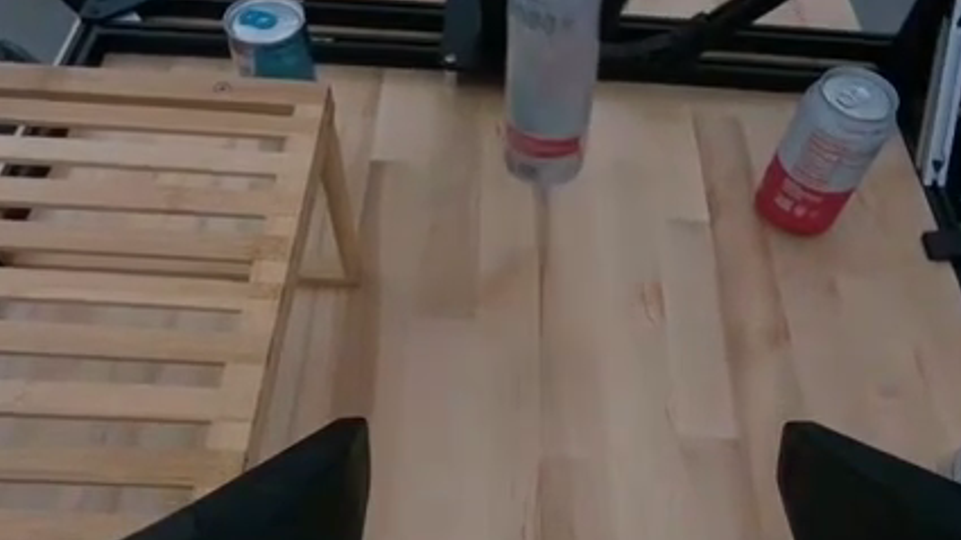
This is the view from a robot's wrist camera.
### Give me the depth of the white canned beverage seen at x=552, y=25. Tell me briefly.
41.7 cm.

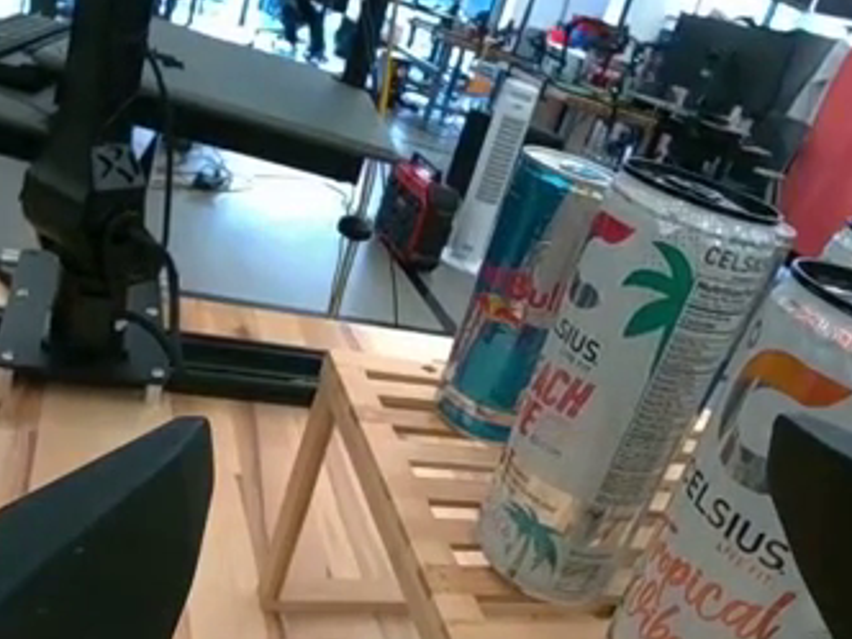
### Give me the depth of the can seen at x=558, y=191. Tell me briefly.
35.4 cm.

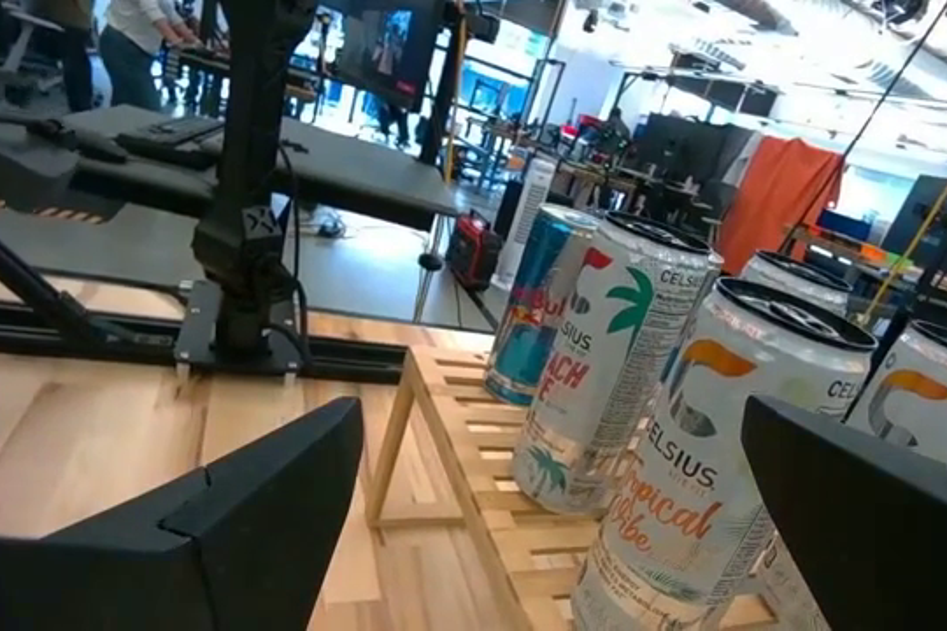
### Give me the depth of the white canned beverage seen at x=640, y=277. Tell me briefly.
25.8 cm.

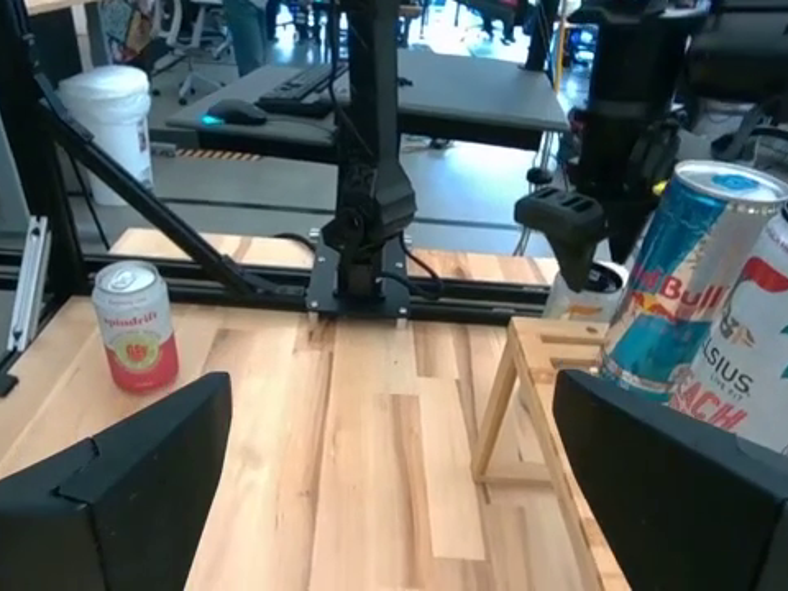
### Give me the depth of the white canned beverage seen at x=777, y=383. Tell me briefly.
18.3 cm.

